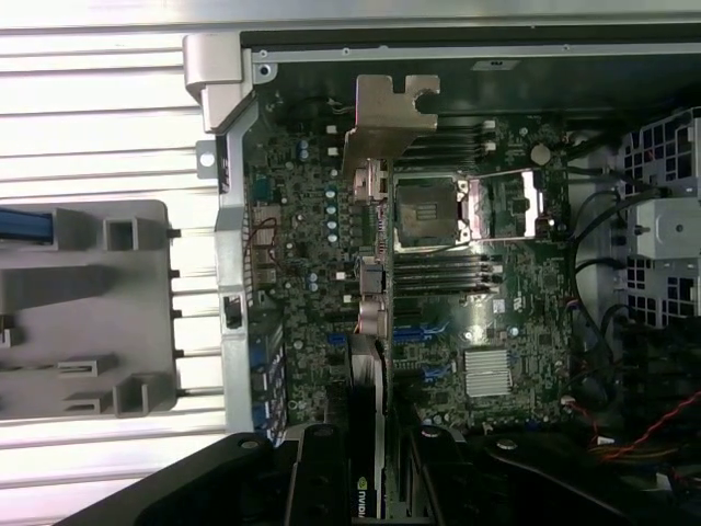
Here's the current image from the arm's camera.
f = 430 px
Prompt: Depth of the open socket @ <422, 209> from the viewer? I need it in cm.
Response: 41.2cm

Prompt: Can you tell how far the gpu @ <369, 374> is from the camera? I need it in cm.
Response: 14.1cm

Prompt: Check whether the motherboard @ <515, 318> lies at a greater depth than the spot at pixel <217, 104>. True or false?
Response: True

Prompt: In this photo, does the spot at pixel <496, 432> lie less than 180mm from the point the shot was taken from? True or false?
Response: False

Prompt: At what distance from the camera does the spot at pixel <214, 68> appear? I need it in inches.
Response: 10.1in

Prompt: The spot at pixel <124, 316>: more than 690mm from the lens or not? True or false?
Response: False

